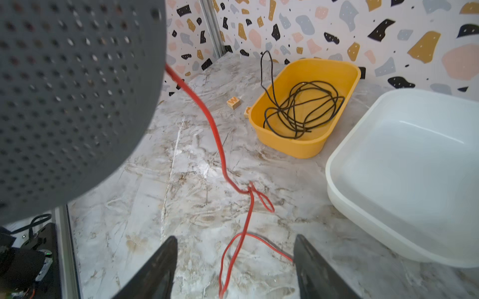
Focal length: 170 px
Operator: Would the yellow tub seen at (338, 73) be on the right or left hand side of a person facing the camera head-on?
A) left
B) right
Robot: A
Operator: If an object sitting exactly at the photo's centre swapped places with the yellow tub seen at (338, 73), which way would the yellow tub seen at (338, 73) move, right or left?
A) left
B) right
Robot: A
